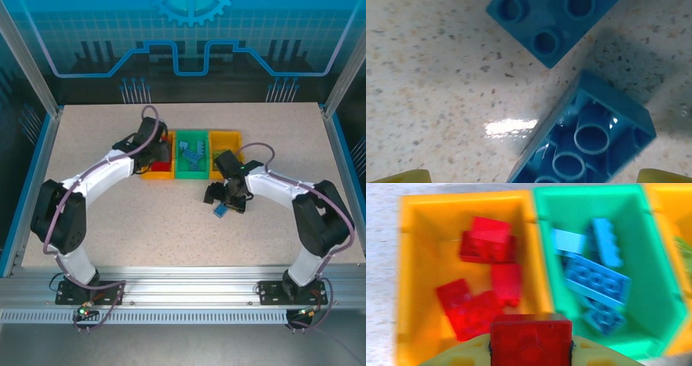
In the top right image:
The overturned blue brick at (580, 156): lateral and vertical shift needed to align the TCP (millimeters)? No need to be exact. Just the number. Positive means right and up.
18, 5
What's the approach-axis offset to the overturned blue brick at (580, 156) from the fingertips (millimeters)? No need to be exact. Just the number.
8
